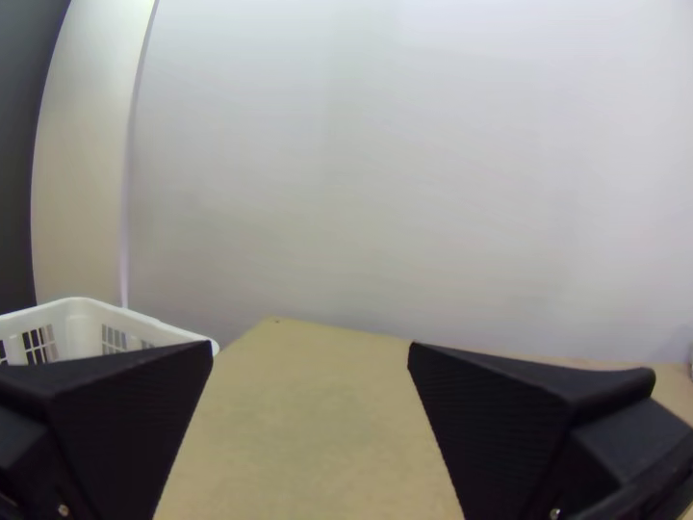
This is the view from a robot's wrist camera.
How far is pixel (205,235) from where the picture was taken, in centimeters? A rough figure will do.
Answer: 66 centimeters.
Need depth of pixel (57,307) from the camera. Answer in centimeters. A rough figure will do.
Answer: 48 centimeters.
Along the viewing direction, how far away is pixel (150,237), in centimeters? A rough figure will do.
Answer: 69 centimeters.
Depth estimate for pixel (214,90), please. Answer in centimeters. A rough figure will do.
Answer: 61 centimeters.
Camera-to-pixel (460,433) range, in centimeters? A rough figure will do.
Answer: 7 centimeters.
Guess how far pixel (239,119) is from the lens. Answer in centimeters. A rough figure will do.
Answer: 61 centimeters.
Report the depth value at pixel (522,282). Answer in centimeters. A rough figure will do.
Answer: 58 centimeters.
